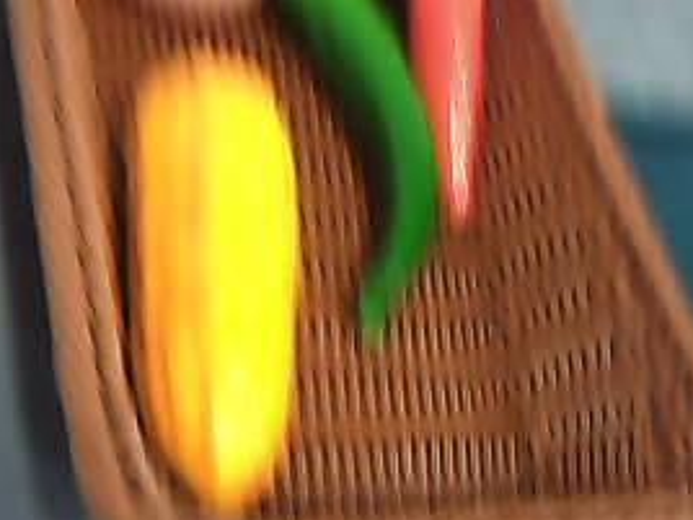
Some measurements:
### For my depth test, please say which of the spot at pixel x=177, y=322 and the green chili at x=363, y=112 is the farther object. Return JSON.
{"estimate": "green chili at x=363, y=112"}

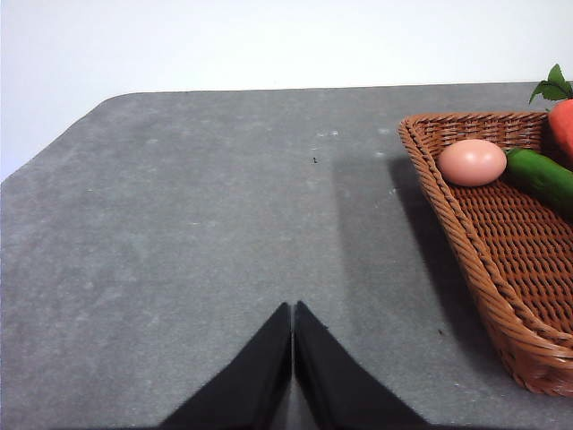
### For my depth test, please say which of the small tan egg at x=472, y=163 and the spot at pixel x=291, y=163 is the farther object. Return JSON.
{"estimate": "spot at pixel x=291, y=163"}

